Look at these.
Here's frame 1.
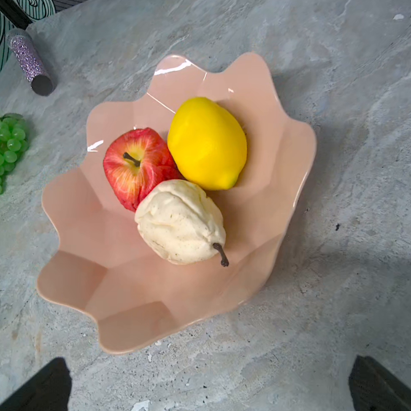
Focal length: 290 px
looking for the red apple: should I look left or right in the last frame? Left
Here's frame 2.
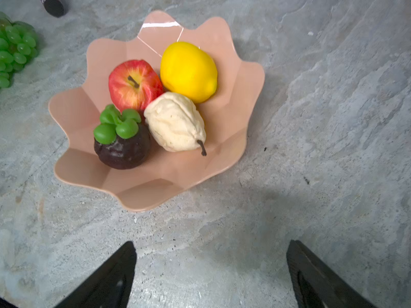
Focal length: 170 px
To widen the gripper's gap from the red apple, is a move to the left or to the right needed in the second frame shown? Right
